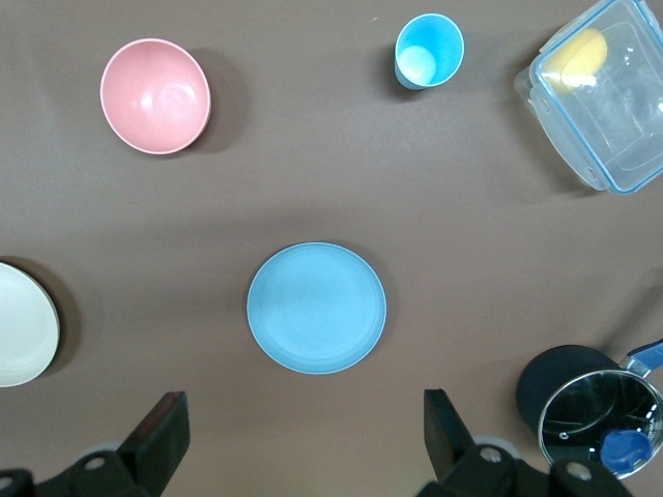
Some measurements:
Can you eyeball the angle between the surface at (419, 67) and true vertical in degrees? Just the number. 90
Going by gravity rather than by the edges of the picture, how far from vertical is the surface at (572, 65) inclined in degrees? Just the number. 81
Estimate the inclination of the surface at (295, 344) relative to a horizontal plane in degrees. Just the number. 13
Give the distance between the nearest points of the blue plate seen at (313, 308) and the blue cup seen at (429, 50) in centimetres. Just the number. 22
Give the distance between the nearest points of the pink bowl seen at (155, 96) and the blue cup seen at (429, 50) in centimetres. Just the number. 23
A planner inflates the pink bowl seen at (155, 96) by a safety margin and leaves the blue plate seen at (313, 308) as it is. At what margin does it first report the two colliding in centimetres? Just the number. 19
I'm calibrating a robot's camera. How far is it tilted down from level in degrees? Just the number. 79
